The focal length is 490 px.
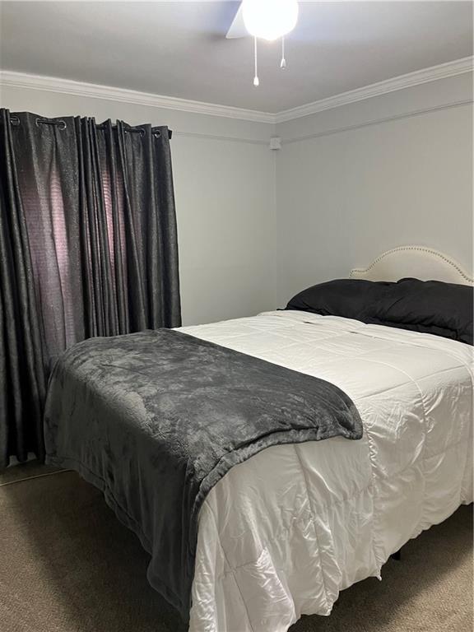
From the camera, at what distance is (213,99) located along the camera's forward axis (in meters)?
3.63

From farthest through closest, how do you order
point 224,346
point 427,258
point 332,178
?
point 332,178 > point 427,258 > point 224,346

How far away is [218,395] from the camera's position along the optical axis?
1.79 m

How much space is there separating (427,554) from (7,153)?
3.01 metres

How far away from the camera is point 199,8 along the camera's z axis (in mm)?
2127

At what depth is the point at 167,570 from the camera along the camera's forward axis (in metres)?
1.50

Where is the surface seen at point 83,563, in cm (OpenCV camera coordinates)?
(-67, 108, 214)

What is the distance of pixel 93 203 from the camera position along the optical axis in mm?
3189

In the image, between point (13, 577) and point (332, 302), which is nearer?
point (13, 577)

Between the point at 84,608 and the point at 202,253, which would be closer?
the point at 84,608

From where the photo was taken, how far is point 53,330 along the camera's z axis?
10.2 ft

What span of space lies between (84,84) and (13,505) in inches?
102

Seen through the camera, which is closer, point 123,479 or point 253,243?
point 123,479

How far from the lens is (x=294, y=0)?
1.79 metres

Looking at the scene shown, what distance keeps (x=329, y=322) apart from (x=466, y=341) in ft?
2.64

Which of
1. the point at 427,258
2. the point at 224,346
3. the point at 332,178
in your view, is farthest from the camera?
the point at 332,178

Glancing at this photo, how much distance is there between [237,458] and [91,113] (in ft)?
9.05

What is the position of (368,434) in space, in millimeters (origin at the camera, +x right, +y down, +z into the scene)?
(473, 425, 1763)

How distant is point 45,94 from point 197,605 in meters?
3.03

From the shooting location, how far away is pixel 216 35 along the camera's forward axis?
2422 millimetres

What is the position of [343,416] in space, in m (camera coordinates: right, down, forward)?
(0.37, 0.35, 1.69)

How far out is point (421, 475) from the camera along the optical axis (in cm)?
196

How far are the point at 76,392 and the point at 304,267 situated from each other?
248cm
